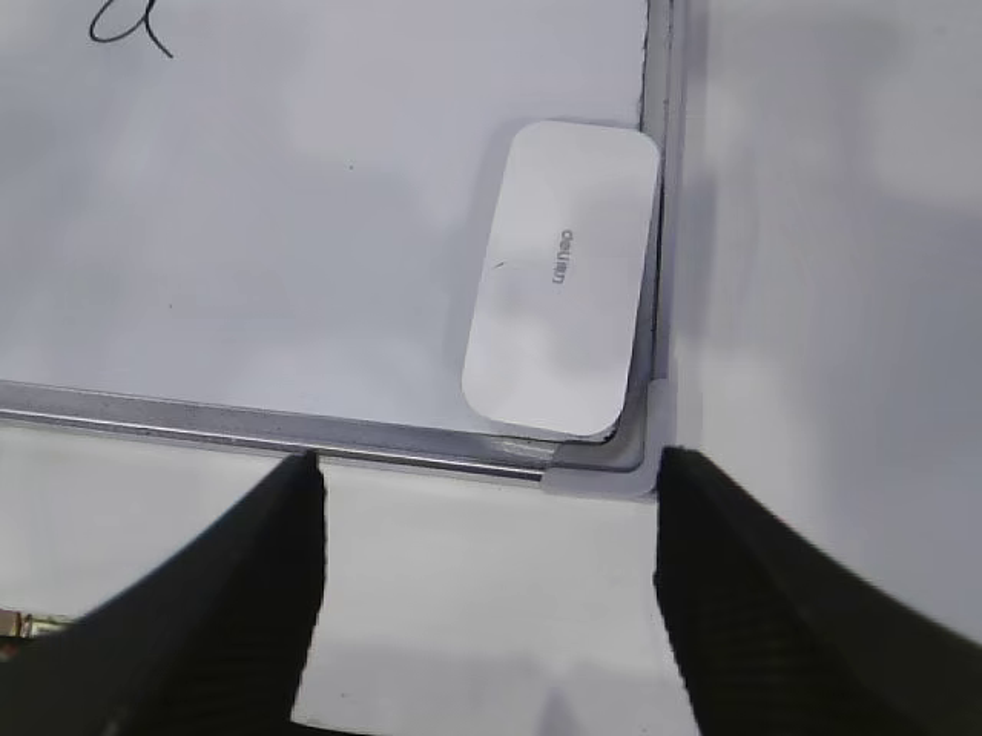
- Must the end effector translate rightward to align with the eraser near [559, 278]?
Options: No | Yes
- Yes
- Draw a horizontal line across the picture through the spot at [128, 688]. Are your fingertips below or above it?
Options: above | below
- above
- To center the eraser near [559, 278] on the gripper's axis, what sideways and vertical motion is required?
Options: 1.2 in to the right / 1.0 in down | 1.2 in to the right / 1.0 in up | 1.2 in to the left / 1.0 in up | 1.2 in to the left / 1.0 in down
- 1.2 in to the right / 1.0 in down
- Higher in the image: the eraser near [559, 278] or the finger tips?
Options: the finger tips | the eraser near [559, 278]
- the eraser near [559, 278]
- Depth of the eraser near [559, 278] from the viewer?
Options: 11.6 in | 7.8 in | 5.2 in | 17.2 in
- 11.6 in
